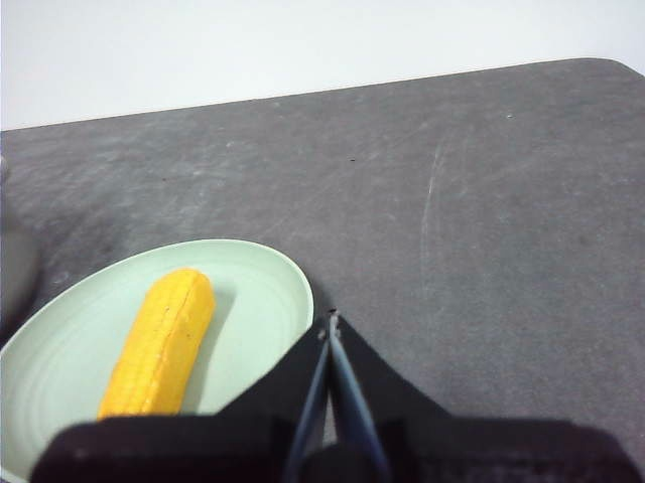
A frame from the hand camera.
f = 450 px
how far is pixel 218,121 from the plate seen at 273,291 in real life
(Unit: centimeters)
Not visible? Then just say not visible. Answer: Roughly 45.9 cm.
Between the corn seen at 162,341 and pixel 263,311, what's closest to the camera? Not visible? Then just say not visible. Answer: The corn seen at 162,341, by the look of it.
